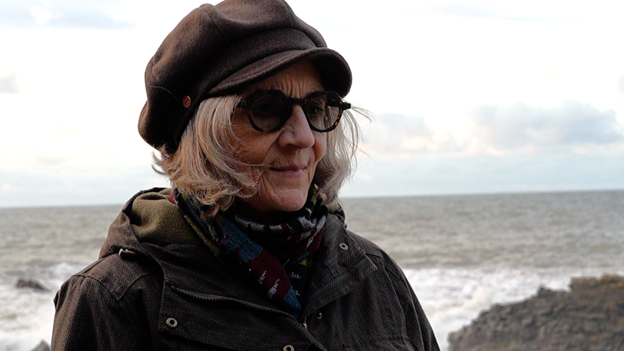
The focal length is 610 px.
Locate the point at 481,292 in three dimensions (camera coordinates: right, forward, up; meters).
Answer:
(3.66, 13.16, -2.52)

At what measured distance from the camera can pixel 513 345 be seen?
30.2 feet

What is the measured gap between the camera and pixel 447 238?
88.6 ft

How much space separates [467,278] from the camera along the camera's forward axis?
621 inches

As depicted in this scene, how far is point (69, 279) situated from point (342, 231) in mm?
893

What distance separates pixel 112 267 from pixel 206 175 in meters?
0.36

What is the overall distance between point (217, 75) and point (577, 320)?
9.45m

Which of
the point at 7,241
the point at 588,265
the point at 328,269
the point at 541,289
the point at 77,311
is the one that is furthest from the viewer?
the point at 7,241

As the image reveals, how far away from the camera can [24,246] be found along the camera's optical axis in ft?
89.1

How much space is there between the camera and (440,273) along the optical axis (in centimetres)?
1672

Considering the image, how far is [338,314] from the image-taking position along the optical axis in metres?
1.88

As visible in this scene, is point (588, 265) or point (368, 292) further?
point (588, 265)

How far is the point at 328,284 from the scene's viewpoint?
1863mm

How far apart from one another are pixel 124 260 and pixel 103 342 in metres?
0.23

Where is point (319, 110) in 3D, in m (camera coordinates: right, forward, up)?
(0.02, 1.91, 0.20)

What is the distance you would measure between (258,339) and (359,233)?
92.0ft

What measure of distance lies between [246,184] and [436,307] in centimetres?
1095

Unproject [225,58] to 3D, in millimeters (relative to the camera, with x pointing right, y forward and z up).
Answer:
(-249, 1747, 335)

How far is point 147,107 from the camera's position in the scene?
6.20 ft

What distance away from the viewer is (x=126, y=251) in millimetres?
1666

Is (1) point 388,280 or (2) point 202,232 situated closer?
(2) point 202,232

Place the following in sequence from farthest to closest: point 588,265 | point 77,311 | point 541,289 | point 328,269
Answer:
point 588,265 > point 541,289 > point 328,269 > point 77,311
